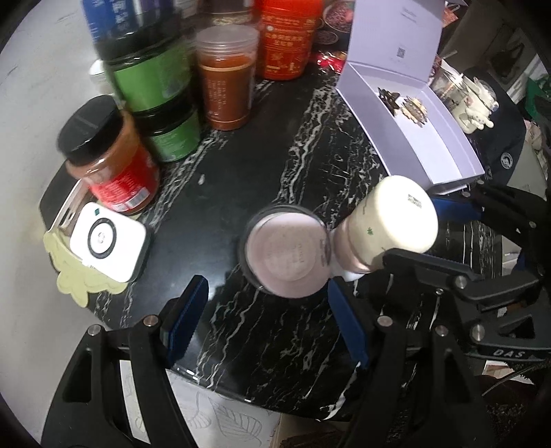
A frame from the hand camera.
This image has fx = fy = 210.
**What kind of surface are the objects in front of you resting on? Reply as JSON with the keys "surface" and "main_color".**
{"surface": "marble-patterned tabletop", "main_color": "black"}

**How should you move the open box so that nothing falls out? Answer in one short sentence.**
Keep it level and move it slowly, since its lid is open and there are small items inside.

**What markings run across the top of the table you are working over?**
Pale, branching marble-like veins

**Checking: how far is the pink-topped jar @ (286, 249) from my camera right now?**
Around 13.1 cm

